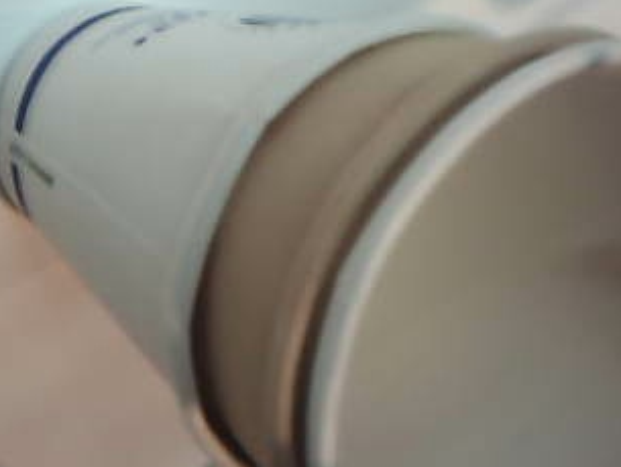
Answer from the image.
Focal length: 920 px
* **estimated depth of the spot at [202, 247]:** 104 mm
* **3D distance between the spot at [9, 260] and the spot at [202, 247]:** 99 mm
* **greater camera distance (the spot at [200, 27], the spot at [9, 260]):** the spot at [9, 260]
* **depth at the spot at [88, 439]:** 220 mm
* **range to the spot at [463, 119]:** 92 mm
* **estimated depth of the spot at [155, 49]:** 135 mm
* **direct distance the spot at [463, 119]–the spot at [88, 439]:** 156 mm
